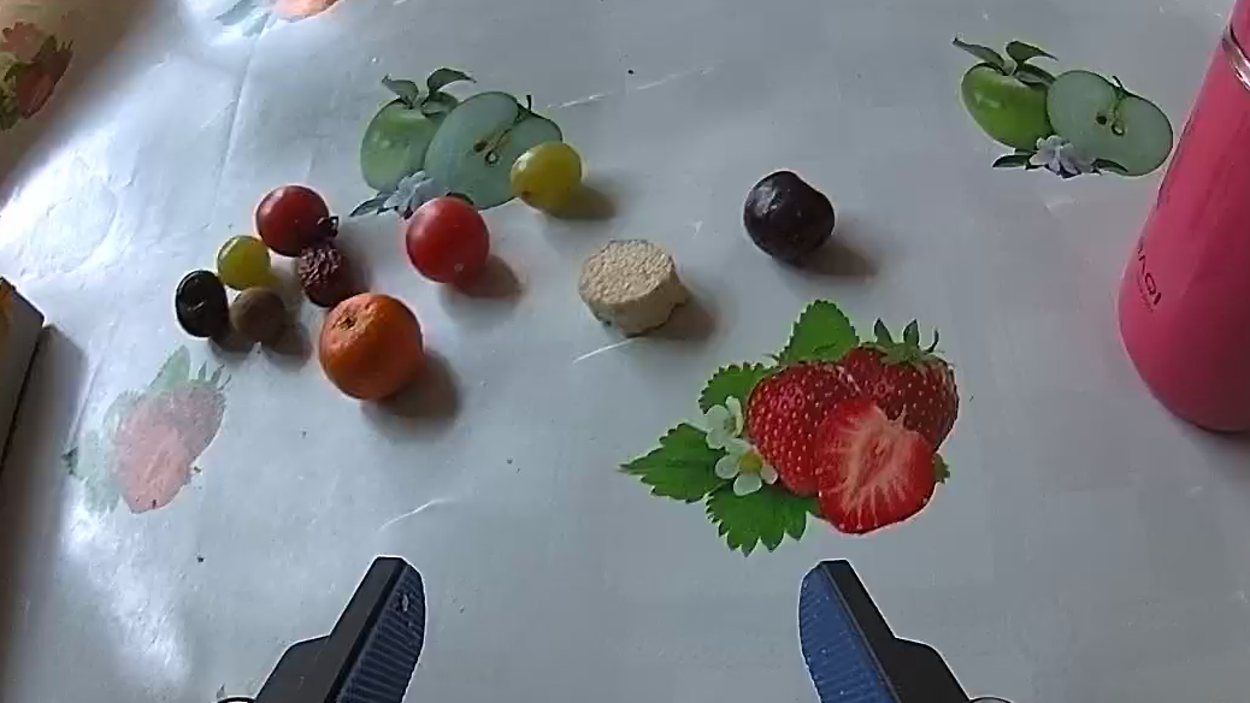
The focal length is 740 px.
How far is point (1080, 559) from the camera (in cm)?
16.1
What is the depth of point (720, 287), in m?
0.234
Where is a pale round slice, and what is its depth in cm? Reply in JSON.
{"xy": [632, 287], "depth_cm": 22.2}
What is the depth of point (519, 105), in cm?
29.5
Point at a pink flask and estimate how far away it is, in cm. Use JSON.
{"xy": [1214, 319], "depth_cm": 14.2}
